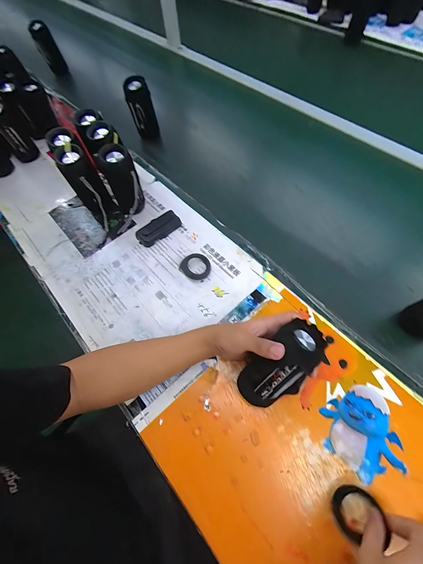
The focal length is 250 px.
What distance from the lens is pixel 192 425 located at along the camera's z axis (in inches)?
16.18

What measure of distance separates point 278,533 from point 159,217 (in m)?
0.602

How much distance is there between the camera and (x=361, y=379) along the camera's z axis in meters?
0.426

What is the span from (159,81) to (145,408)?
80.3 cm

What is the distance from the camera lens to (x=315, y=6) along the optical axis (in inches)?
45.10

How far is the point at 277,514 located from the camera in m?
0.355

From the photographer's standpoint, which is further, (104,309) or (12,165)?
(12,165)

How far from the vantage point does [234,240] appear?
57.4 cm

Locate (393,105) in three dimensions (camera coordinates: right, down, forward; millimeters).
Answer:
(801, -777, 1104)

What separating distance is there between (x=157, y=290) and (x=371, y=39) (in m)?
1.329

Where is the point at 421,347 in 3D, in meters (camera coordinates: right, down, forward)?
(0.395, 0.123, 0.472)

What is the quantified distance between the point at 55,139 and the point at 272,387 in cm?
66.5

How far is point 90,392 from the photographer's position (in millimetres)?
385

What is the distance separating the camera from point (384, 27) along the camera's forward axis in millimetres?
1047

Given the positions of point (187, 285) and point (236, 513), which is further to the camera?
point (187, 285)

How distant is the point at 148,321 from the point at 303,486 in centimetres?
36.8

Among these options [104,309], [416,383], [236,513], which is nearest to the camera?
[236,513]

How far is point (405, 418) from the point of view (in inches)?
15.64

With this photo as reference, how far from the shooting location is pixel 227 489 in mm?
374

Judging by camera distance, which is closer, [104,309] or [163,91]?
[104,309]

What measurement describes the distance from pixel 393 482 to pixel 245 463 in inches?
8.38

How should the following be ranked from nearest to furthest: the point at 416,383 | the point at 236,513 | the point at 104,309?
the point at 236,513 < the point at 416,383 < the point at 104,309

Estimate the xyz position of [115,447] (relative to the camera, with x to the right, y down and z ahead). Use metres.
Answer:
(-0.174, 0.300, 0.455)
